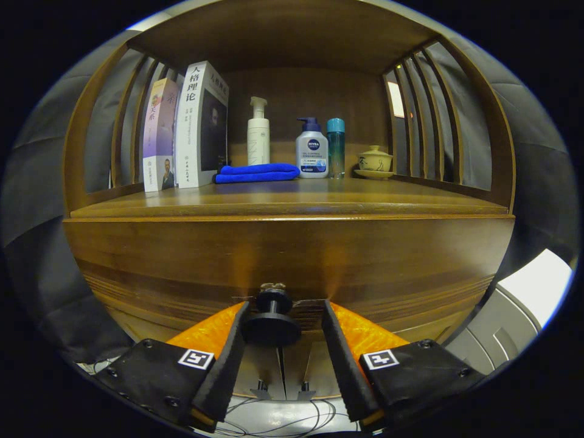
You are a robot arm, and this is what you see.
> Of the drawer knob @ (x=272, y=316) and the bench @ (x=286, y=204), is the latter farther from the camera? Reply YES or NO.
YES
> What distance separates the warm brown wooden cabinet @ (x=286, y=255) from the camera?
0.130 m
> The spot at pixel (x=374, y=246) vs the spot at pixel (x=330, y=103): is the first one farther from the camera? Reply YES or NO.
NO
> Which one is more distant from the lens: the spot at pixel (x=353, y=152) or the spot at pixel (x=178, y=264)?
the spot at pixel (x=353, y=152)
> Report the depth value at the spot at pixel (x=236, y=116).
0.414 m
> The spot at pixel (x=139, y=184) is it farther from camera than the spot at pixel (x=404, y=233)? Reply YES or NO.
YES
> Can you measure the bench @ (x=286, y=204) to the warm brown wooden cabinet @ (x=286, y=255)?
0.039 m
